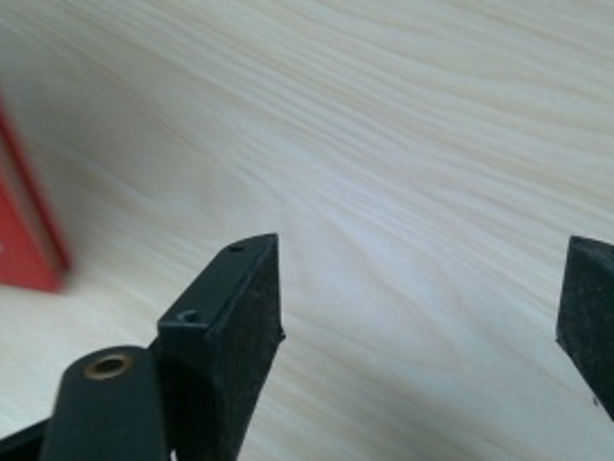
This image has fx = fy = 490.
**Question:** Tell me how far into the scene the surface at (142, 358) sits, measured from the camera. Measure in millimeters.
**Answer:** 71mm

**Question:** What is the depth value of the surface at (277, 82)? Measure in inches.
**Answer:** 8.8in

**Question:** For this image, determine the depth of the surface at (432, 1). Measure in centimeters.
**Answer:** 24.5cm

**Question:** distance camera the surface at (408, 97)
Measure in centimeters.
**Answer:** 20.8cm

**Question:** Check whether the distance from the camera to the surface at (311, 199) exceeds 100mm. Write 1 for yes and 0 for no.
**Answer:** 1

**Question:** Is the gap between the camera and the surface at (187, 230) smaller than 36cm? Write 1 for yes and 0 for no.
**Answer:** 1

